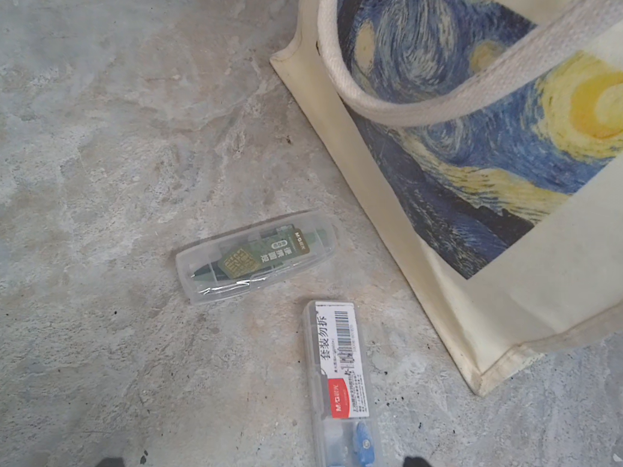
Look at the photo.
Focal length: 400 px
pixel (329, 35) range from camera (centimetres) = 25
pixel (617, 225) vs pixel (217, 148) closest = pixel (617, 225)
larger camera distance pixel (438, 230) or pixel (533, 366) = pixel (533, 366)
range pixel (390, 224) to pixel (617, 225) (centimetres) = 16
